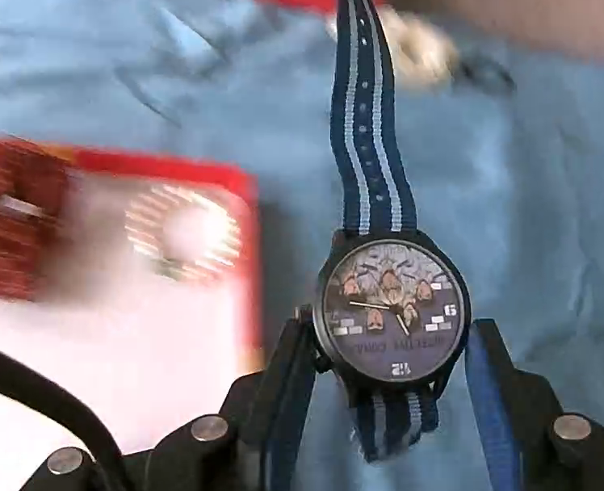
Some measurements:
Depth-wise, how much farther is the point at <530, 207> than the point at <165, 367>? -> 12.4 centimetres
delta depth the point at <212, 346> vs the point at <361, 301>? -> 15.4 centimetres
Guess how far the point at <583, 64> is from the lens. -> 58.7 centimetres
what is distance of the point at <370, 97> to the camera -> 15.4 centimetres
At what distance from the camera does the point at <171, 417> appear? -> 24.9 centimetres
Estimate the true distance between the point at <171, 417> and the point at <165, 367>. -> 2.9 centimetres
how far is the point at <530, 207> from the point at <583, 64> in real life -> 36.2 centimetres
